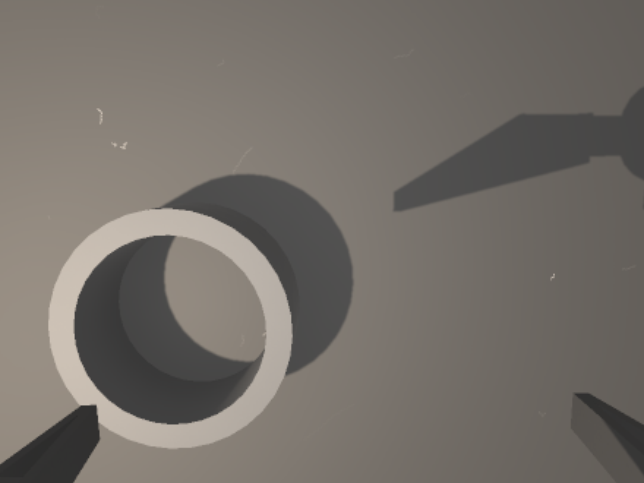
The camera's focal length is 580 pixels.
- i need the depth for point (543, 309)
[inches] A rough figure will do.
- Roughly 11 in from the viewpoint.
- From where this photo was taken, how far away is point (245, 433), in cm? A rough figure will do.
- Close to 28 cm.
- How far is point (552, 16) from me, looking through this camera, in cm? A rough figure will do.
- It's 25 cm away.
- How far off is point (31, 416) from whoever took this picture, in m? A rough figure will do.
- 0.28 m from the camera.
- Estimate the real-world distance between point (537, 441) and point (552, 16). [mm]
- They're about 194 mm apart.
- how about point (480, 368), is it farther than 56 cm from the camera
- no
